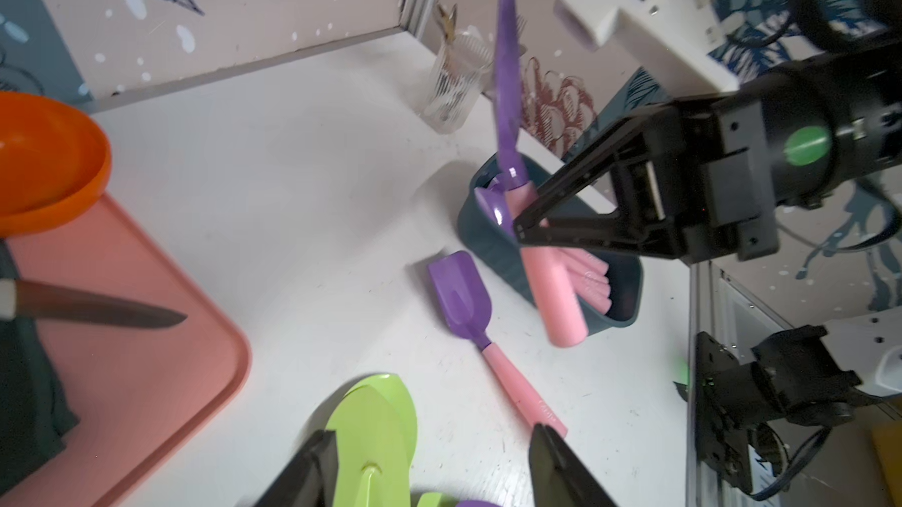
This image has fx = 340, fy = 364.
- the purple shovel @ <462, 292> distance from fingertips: 272mm
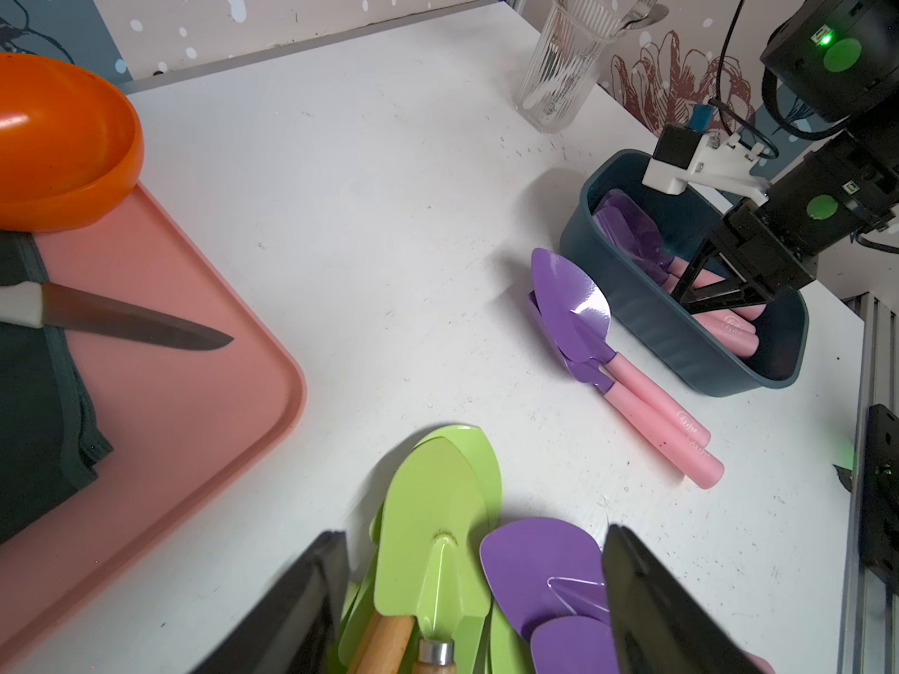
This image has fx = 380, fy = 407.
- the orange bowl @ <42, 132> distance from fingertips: 351mm
